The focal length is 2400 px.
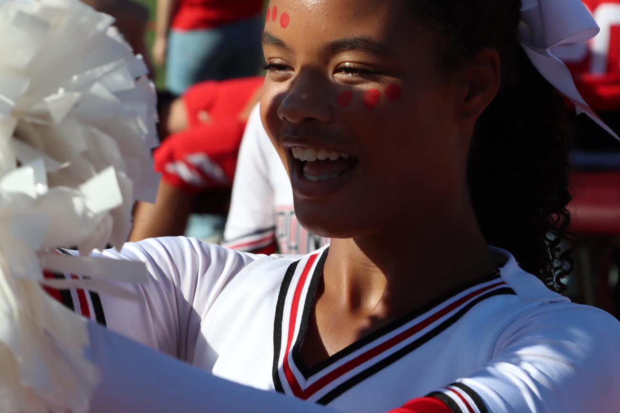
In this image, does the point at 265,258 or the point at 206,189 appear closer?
the point at 265,258

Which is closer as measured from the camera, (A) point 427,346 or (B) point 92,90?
(B) point 92,90

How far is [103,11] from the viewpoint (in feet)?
27.1

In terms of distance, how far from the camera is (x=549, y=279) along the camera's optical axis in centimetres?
339

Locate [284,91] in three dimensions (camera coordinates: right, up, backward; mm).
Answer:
(-30, 132, -2753)

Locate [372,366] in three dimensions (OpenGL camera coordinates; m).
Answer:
(0.07, -0.19, -2.80)

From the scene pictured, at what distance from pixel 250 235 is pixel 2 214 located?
3809 millimetres

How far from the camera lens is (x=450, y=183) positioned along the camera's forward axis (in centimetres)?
296

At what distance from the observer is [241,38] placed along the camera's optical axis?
40.2 ft

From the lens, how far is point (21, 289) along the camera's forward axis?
5.91 feet

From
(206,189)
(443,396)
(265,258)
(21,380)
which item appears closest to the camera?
(21,380)

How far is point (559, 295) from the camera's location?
2.89 metres

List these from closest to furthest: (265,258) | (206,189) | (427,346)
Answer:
1. (427,346)
2. (265,258)
3. (206,189)

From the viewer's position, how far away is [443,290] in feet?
9.68

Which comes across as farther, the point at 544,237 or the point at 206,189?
the point at 206,189

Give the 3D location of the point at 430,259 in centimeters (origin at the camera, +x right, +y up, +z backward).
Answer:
(15, -7, -296)

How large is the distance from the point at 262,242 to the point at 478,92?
8.76 ft

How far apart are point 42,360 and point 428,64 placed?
1036 millimetres

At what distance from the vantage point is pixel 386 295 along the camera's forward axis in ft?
9.78

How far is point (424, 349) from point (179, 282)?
0.48 m

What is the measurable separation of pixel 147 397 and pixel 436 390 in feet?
1.47

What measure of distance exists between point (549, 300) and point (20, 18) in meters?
1.10

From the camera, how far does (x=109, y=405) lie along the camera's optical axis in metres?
1.91
